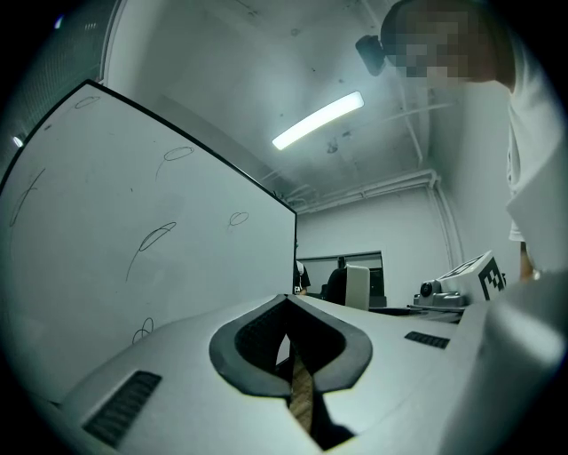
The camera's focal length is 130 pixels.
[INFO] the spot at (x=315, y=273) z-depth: 2.85 m
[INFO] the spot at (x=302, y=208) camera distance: 3.11 m
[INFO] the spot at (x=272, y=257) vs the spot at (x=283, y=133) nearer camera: the spot at (x=272, y=257)
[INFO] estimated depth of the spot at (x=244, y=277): 0.48 m
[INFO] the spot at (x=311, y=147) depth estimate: 1.97 m
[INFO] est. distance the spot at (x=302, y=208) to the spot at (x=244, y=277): 2.76 m
